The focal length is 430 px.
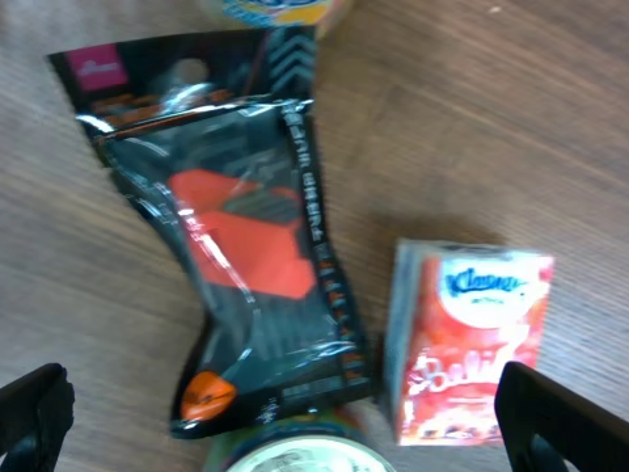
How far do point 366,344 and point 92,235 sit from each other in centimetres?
11.1

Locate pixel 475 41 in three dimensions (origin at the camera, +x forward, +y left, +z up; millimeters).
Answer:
(171, -63, 77)

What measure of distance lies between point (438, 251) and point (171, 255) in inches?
3.85

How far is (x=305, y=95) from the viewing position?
0.15m

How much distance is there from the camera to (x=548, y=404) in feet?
0.26

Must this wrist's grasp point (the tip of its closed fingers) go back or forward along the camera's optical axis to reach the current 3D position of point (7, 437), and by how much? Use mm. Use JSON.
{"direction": "back", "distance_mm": 24}

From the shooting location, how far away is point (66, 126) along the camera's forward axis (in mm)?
147

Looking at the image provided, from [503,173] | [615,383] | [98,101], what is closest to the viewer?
[98,101]

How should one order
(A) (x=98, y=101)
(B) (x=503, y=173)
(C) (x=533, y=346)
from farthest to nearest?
(B) (x=503, y=173) → (C) (x=533, y=346) → (A) (x=98, y=101)

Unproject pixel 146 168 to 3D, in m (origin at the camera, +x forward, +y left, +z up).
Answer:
(0.138, 0.056, 0.023)

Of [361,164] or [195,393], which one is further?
[361,164]

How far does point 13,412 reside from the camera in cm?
7.3

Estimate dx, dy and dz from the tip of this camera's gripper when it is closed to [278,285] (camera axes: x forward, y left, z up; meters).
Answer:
(0.056, 0.005, 0.017)

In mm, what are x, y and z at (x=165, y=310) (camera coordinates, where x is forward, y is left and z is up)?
(160, 57, -29)

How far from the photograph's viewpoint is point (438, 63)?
0.17m

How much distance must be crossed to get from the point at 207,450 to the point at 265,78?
14.5 centimetres

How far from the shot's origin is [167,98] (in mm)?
137

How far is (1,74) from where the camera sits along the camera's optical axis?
141mm

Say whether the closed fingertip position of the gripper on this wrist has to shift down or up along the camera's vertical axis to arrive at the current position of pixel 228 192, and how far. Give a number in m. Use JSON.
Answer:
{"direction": "up", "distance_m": 0.049}

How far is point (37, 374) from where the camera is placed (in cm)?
8.2

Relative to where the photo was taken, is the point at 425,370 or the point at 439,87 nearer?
the point at 425,370

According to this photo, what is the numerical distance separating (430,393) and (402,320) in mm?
27

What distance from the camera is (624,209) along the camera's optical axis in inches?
7.53

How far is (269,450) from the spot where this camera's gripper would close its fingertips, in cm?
5.8

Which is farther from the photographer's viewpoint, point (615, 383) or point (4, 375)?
point (615, 383)

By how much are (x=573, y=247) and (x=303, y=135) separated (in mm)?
127

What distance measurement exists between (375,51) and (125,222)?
11.5 centimetres
